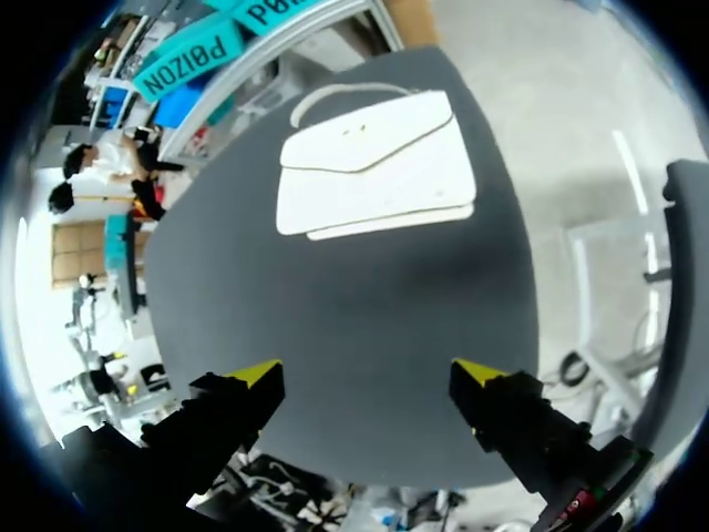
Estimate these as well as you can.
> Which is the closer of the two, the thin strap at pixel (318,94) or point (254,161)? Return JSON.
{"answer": "thin strap at pixel (318,94)"}
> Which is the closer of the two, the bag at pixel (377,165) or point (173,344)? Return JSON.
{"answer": "bag at pixel (377,165)"}
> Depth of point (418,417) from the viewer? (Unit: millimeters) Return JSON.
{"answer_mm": 261}
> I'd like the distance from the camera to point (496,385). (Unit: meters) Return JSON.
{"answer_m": 0.071}
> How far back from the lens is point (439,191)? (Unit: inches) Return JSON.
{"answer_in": 7.0}
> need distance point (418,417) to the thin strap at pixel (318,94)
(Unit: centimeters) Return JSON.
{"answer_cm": 46.9}
